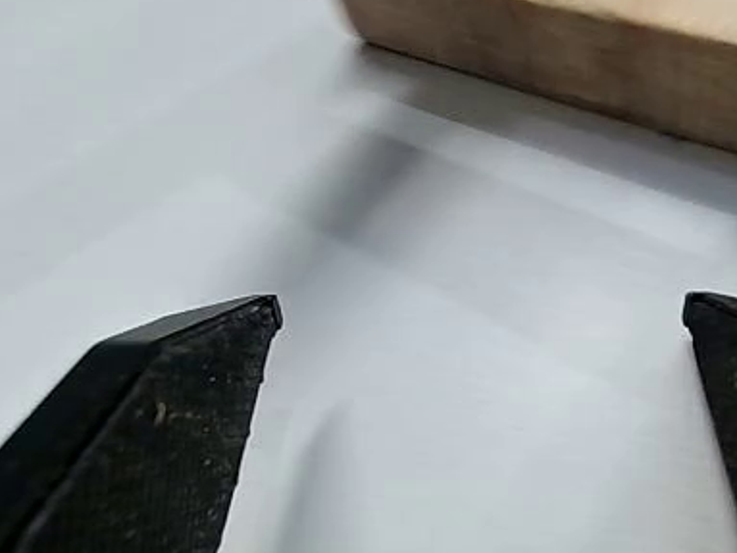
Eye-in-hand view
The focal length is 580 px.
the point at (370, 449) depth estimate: 10.7 centimetres
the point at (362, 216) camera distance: 13.6 centimetres
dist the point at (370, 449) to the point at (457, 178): 6.2 centimetres
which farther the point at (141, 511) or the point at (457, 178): The point at (457, 178)
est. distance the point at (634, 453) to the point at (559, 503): 1.5 centimetres
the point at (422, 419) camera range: 10.6 centimetres
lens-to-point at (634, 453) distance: 8.9 centimetres
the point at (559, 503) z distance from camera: 9.0 centimetres
